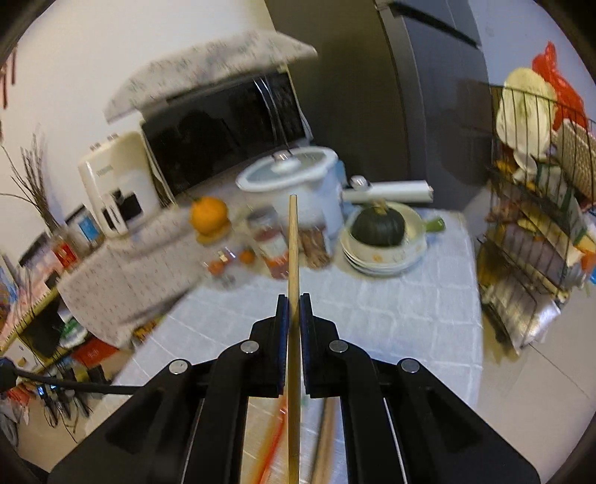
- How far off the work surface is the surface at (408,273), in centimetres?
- 0.0 centimetres
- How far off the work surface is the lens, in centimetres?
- 32.5 centimetres
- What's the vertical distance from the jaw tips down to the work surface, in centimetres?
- 22.1 centimetres
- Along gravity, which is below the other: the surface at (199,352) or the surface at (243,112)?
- The surface at (199,352)
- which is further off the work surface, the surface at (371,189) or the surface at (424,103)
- The surface at (424,103)
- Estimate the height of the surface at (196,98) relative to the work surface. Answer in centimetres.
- 40.9 centimetres
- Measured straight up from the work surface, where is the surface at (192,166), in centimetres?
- 23.9 centimetres
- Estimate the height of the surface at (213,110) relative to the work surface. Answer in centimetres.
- 35.9 centimetres
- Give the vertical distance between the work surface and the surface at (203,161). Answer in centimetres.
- 23.6 centimetres
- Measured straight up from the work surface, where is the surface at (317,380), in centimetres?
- 24.8 centimetres
